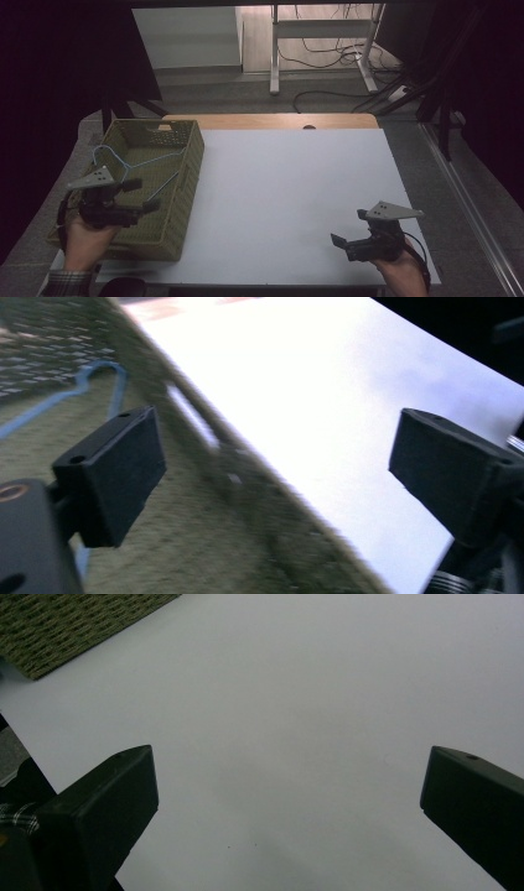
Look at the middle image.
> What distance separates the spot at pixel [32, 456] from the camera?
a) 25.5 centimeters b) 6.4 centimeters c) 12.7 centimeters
a
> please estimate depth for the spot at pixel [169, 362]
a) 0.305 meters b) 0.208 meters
b
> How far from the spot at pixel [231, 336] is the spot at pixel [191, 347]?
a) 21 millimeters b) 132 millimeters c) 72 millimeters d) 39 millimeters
c
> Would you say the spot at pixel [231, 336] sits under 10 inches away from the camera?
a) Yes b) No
b
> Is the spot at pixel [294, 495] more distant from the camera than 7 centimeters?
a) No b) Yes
b
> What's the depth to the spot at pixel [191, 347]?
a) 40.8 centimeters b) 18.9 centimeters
a
